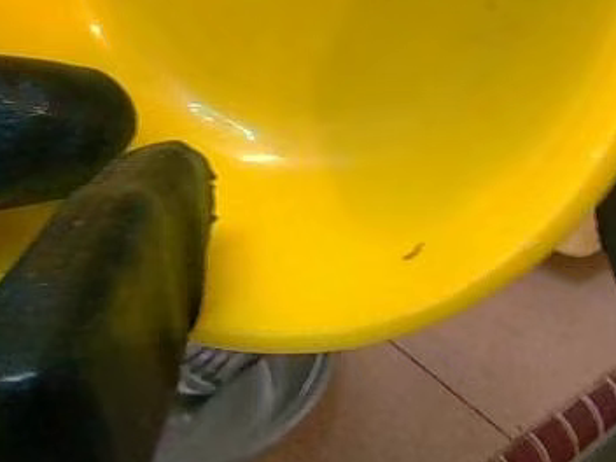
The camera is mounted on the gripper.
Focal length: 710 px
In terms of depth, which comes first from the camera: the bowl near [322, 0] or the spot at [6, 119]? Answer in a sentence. In the comparison between the bowl near [322, 0] and the spot at [6, 119], the closer to the camera is the spot at [6, 119].
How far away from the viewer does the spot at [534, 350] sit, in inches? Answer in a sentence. The range from the camera to the spot at [534, 350] is 12.7 inches.
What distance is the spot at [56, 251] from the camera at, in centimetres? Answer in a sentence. Looking through the camera, the spot at [56, 251] is about 6.9 centimetres away.
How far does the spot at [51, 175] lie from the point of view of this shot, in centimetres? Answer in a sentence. The estimated depth of the spot at [51, 175] from the camera is 10.4 centimetres.
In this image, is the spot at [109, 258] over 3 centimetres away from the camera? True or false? true
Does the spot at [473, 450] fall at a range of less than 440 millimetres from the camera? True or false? true
